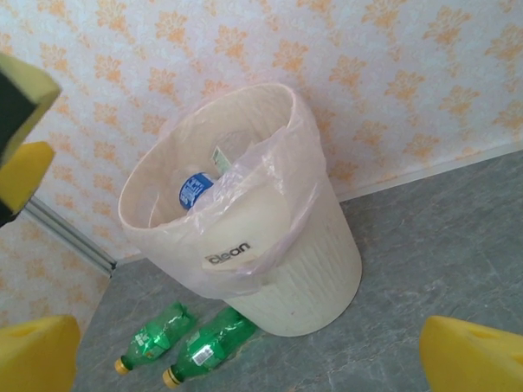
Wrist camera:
Q: Suppose the thin pinkish bag liner were carried across to the other side of the gripper. Would the gripper then be to the right of it, as the camera sees it?
A: yes
Q: If this image were spun half a turn, would the gripper appear right of the thin pinkish bag liner?
A: yes
